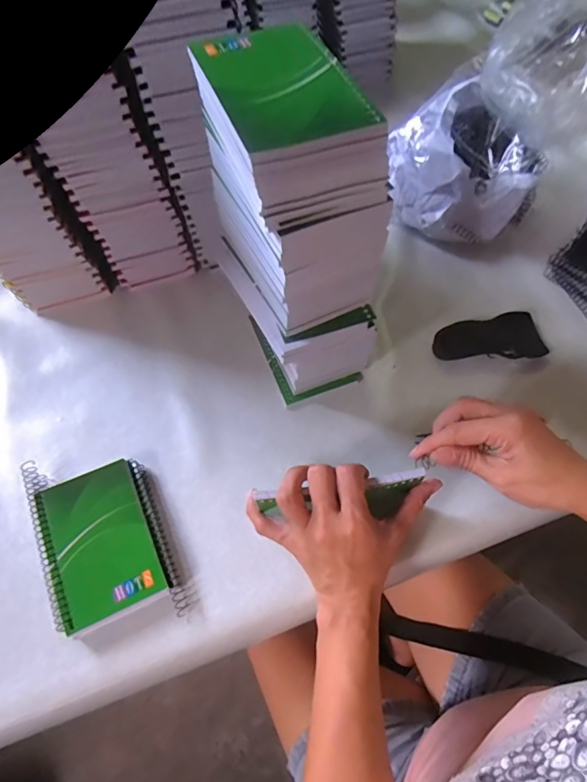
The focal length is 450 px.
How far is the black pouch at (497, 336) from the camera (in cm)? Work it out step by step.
Endpoints: (431, 349), (547, 347)
True size: about 12.5 cm
Apparent size = sqrt((547 - 431)^2 + (349 - 347)^2) = 116 px
Depth = focal length * true size / apparent size = 450 * 12.5 / 116 = 48.5 cm
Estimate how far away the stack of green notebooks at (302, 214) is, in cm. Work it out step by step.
Endpoints: (280, 25), (333, 386)
True size: about 30.0 cm
Apparent size = sqrt((333 - 280)^2 + (386 - 25)^2) = 365 px
Depth = focal length * true size / apparent size = 450 * 30.0 / 365 = 37.0 cm
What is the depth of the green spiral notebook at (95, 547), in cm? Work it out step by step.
Endpoints: (31, 461), (69, 637)
True size: about 15.3 cm
Apparent size = sqrt((69 - 31)^2 + (637 - 461)^2) = 180 px
Depth = focal length * true size / apparent size = 450 * 15.3 / 180 = 38.2 cm
